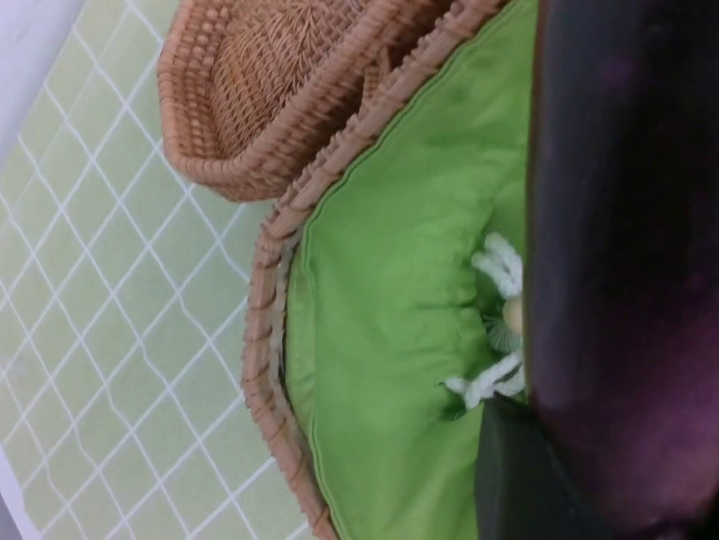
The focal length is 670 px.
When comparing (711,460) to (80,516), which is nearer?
(711,460)

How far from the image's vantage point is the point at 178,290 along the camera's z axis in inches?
16.06

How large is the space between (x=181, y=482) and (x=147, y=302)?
0.367 feet

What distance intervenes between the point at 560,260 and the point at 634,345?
0.51 inches

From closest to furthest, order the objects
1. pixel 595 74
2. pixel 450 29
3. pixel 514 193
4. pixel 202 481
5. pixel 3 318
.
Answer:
pixel 595 74 → pixel 450 29 → pixel 514 193 → pixel 202 481 → pixel 3 318

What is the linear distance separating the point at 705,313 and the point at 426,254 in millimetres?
166

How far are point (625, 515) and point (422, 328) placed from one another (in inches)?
6.09

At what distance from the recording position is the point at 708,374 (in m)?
0.080

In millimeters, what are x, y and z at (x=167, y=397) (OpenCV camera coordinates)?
(-117, 78, 410)

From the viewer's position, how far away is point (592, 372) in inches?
3.32

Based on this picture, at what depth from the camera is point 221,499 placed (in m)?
0.381

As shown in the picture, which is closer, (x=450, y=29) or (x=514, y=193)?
(x=450, y=29)

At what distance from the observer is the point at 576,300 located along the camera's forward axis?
0.083 metres

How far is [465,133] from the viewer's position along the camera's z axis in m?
0.222

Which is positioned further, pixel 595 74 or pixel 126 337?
pixel 126 337

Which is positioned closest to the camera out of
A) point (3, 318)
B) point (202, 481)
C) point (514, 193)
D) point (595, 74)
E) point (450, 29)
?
point (595, 74)

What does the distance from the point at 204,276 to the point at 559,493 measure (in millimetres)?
334

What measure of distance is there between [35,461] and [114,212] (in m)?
0.193

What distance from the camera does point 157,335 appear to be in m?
0.417

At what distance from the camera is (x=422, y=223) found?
23.9 cm

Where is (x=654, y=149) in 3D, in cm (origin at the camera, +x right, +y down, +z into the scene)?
(3.1, -1.3, 7.3)

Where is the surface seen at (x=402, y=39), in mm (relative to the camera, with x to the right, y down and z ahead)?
(14, -76, 226)

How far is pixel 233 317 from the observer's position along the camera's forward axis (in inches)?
15.05
